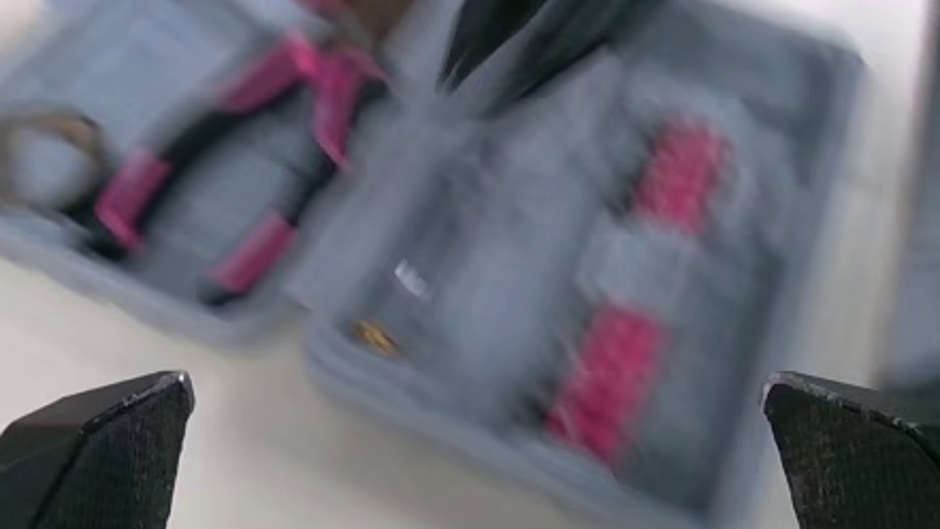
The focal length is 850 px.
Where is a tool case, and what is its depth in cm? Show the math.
Location: (531, 182)
Edges: (31, 41), (801, 311)
Span in the image = sqrt((801 - 31)^2 + (311 - 41)^2) = 816 px
True span ≈ 24.7 cm
Depth = focal length * true span / span in the image = 850 * 24.7 / 816 = 25.7 cm
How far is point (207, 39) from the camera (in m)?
0.281
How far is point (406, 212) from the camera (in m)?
0.244
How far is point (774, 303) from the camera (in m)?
0.233
